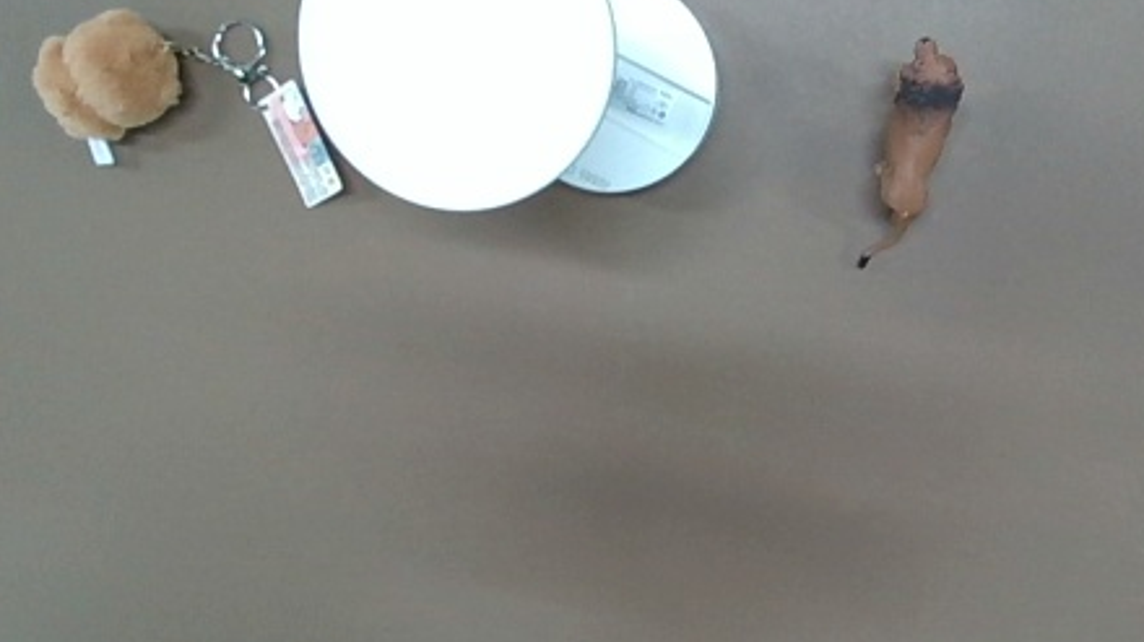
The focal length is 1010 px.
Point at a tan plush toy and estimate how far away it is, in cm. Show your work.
Pixel: (107, 76)
Opposite edges: (47, 107), (166, 43)
Size in pixels = √((166 - 47)² + (107 - 43)²) = 135 px
Real size ≈ 7.6 cm
Depth = focal length × real size / size in pixels = 1010 × 7.6 / 135 = 56.9 cm
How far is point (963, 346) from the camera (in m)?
0.59
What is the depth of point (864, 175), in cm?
58.1
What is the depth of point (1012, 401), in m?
0.60
